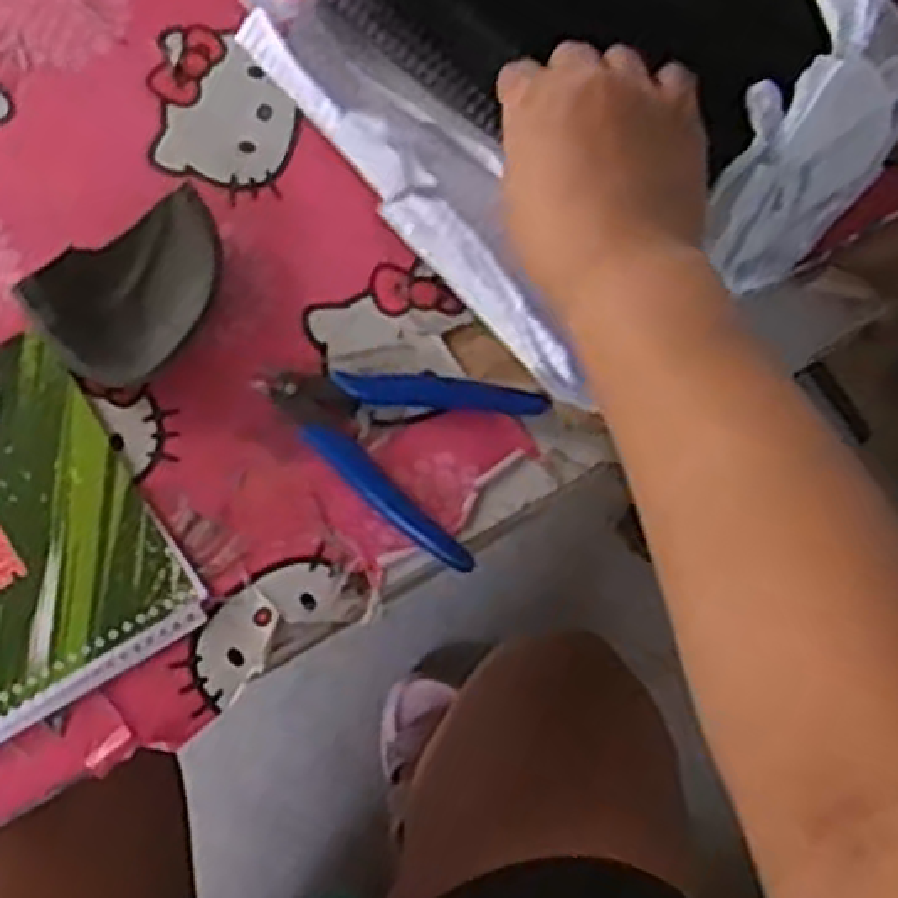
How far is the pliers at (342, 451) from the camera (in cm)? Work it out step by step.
Edges: (271, 397), (548, 399)
True size across the view ≈ 12.2 cm
Size in pixels = √((548 - 271)² + (399 - 397)²) = 277 px
Focal length ≈ 1220 px
Distance = focal length × true size / size in pixels = 1220 × 12.2 / 277 = 53.7 cm
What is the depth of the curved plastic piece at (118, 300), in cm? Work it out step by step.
Edges: (39, 334), (214, 219)
True size across the view ≈ 9.3 cm
Size in pixels = √((214 - 39)² + (334 - 219)²) = 209 px
Distance = focal length × true size / size in pixels = 1220 × 9.3 / 209 = 54.3 cm
